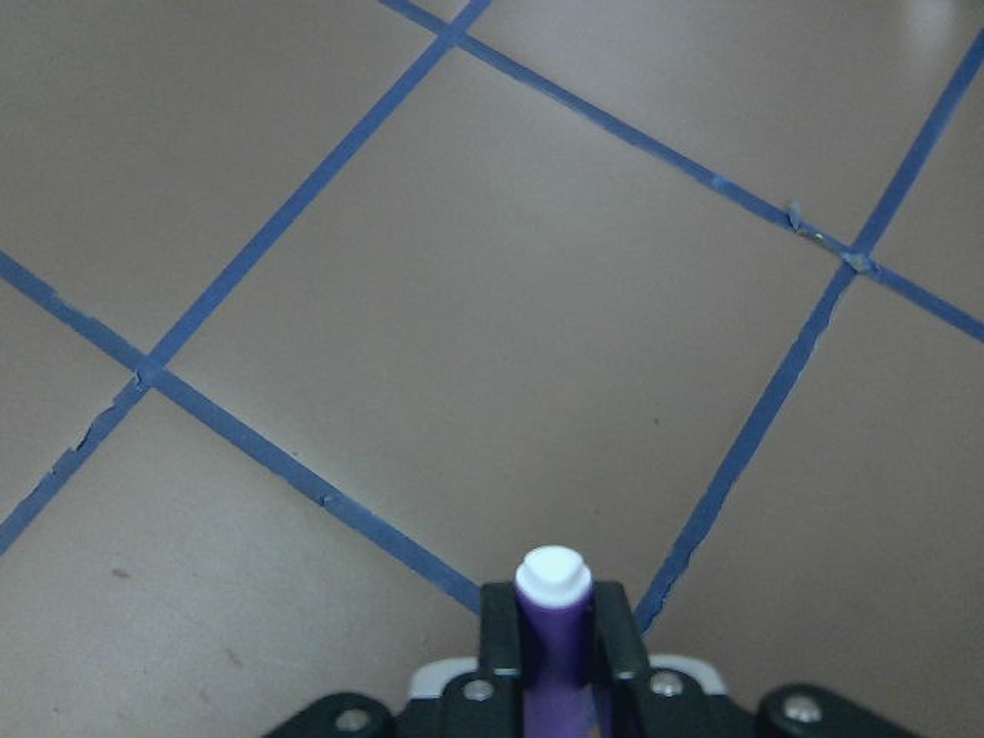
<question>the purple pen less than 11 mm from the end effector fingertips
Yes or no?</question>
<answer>No.</answer>
